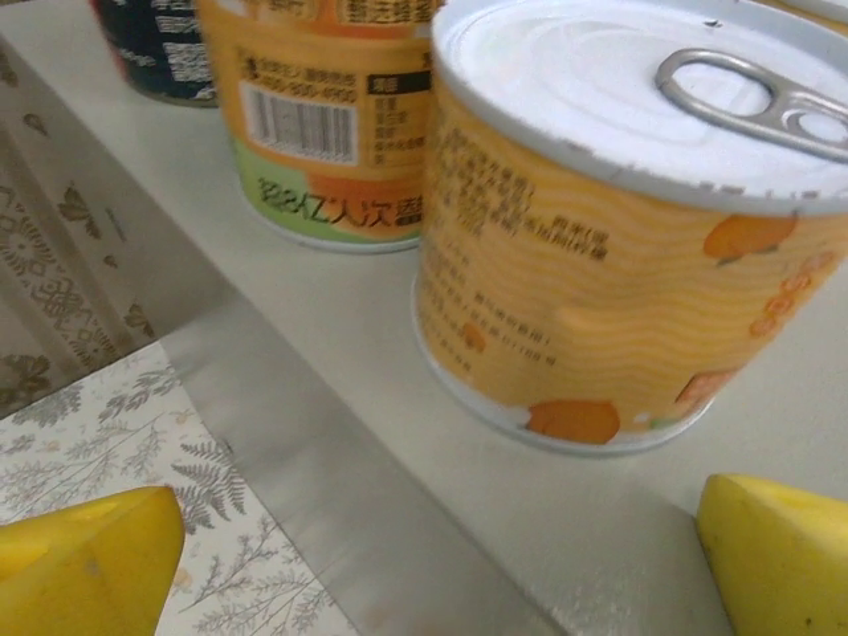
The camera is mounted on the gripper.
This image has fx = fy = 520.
If a crop mistakenly cut the pale pull-tab lid out of the photo, which half was kept, right or left?
[A] left [B] right

A

With col = 1 - int(2 * x / width), which index would the pale pull-tab lid get, column 1 or column 0?
[A] column 1 [B] column 0

B

